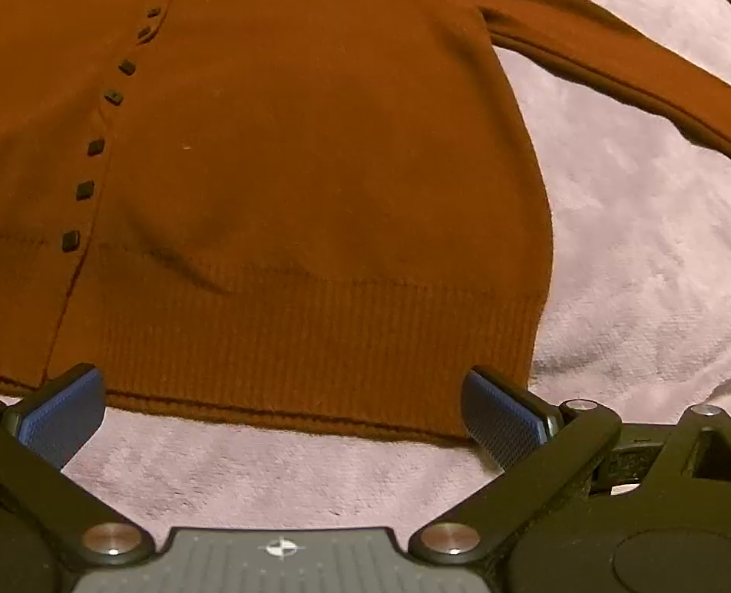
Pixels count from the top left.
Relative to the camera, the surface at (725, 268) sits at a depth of 288 mm.
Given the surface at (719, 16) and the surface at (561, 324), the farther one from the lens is the surface at (719, 16).
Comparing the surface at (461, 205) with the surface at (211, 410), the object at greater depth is the surface at (461, 205).
